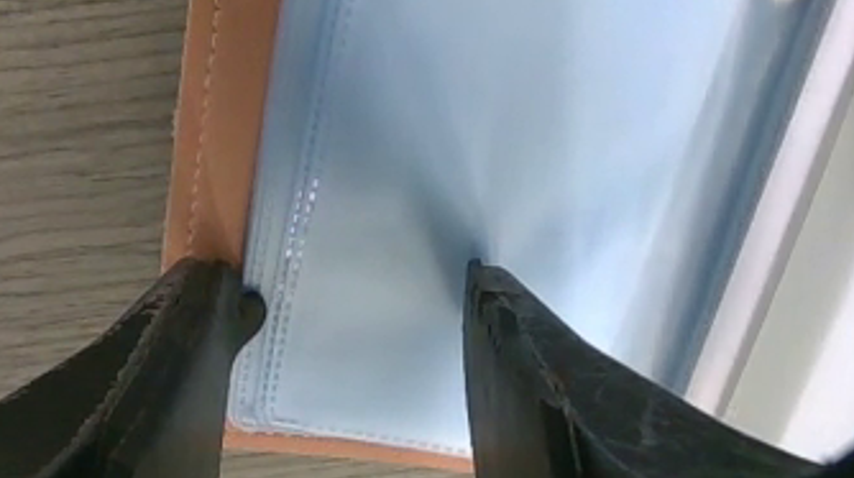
<question>In order to align with the card holder at (545,60), should the arm translate left or right?
(A) right
(B) left</question>
<answer>A</answer>
<question>What's the distance to the card holder at (545,60) from the camera position?
(A) 5.2 centimeters
(B) 13.7 centimeters
(C) 22.2 centimeters
(D) 8.4 centimeters</question>
<answer>B</answer>
